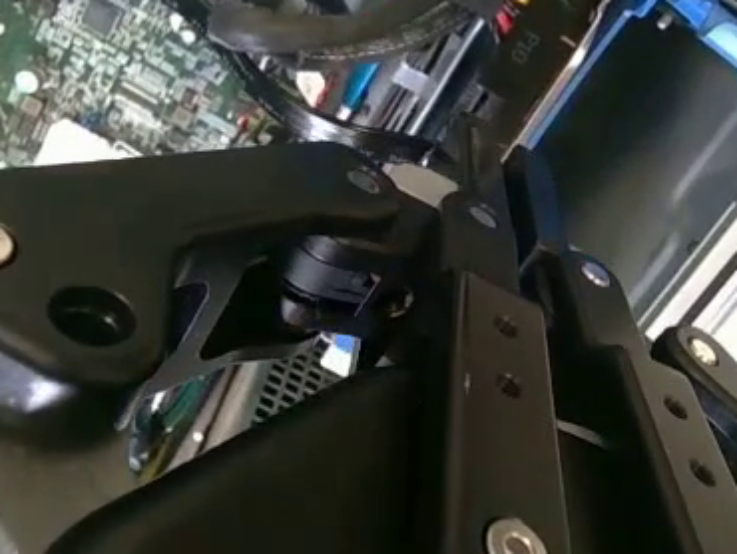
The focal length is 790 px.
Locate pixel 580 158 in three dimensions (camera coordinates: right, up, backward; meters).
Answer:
(0.074, 0.041, -0.269)

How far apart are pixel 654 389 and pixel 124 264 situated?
62mm

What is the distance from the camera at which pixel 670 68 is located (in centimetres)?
23.7

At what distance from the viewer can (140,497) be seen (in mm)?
69

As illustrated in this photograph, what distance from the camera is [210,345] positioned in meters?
0.11

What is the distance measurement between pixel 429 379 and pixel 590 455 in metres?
0.02

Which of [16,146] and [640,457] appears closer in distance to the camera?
[640,457]

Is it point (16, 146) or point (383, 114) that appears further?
point (16, 146)

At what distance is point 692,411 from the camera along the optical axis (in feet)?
0.31

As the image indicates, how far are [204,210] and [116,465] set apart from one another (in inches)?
1.23

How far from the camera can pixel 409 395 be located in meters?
0.09

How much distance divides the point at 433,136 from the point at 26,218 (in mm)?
112

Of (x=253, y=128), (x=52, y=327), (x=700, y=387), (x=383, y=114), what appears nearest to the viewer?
(x=52, y=327)

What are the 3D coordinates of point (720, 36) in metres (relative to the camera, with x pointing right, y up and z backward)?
(0.072, 0.049, -0.151)

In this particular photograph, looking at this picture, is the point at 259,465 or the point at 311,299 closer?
the point at 259,465

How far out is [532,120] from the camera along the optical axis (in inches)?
6.84

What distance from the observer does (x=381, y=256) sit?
0.11 metres

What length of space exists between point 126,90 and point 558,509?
0.919 ft

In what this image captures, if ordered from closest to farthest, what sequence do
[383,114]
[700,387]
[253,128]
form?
[700,387]
[383,114]
[253,128]

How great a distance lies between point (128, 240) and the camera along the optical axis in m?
0.09

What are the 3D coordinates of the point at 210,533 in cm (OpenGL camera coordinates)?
(-1.2, -2.0, -6.7)

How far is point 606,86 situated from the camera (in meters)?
0.28

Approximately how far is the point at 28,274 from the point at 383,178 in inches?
2.22
